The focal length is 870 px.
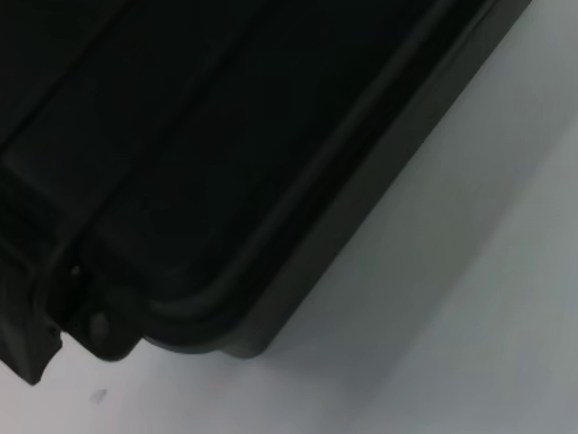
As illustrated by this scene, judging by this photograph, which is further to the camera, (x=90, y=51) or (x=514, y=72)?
(x=514, y=72)

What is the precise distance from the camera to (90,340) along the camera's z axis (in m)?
0.218

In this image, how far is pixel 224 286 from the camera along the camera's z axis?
20.6cm

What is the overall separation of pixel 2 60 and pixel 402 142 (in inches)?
4.44

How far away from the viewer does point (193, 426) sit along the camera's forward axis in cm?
30.5

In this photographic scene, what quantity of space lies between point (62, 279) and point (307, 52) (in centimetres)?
8.0

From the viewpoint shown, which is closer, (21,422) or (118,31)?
(118,31)

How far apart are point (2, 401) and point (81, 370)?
0.098 feet

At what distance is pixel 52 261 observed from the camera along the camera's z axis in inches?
7.94

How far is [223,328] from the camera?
21.2 centimetres

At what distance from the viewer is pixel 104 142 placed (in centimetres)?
20.8

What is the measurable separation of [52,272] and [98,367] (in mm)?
118

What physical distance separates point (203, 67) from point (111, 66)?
0.073 ft

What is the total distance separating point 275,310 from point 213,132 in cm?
6.7

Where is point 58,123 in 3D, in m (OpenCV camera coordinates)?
(-0.055, -0.022, 0.210)

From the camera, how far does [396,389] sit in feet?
0.995

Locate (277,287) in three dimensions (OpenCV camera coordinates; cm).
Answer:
(-0.3, 1.9, 22.9)

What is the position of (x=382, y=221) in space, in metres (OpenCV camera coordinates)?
(0.034, 0.002, 0.314)

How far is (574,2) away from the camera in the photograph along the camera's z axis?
32.7 cm

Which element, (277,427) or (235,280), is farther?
(277,427)

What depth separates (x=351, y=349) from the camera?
1.007 ft
